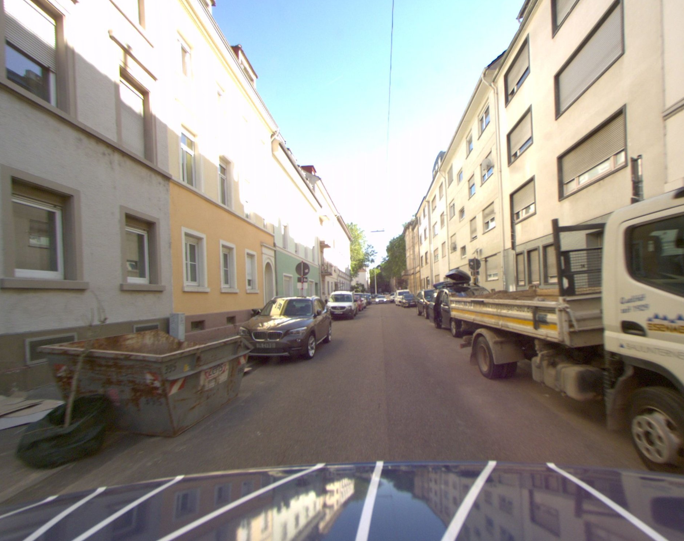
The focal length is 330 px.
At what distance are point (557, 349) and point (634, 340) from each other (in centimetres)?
98

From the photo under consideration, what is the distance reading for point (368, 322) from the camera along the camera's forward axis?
18.5m

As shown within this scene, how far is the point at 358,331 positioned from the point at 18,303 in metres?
10.4

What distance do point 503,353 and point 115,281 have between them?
26.7 feet

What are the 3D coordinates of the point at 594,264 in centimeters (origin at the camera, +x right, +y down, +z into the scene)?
(260, -6, 314)

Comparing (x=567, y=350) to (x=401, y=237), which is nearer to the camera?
(x=567, y=350)

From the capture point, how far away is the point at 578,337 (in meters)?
3.16

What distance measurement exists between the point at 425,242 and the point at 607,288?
40.7 metres

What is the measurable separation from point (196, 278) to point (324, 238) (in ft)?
75.5

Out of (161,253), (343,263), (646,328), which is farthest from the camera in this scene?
(343,263)

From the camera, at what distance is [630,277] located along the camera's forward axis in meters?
2.34

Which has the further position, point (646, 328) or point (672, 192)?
point (672, 192)

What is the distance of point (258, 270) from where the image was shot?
1649cm

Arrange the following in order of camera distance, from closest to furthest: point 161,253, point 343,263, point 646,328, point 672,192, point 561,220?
point 646,328 → point 672,192 → point 161,253 → point 561,220 → point 343,263

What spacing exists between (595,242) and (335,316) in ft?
57.8

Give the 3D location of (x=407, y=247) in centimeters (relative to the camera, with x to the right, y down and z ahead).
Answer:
(1304, -434, 6386)

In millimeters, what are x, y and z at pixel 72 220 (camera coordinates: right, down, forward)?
(-5043, -910, 7060)

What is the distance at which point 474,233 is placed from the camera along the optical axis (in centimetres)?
2124

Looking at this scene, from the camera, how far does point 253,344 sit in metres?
7.63

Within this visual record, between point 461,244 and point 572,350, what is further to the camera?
point 461,244

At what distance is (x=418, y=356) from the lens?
8176 millimetres

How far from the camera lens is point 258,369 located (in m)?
7.99

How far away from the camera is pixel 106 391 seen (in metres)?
3.68
